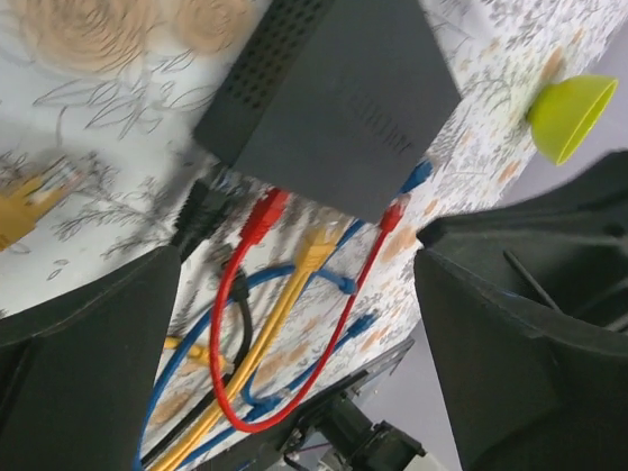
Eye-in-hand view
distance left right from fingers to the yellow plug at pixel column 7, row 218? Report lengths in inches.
Left 3.3 in

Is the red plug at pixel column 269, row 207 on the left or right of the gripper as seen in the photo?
Left

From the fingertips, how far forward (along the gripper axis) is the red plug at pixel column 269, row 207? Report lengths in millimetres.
50 mm

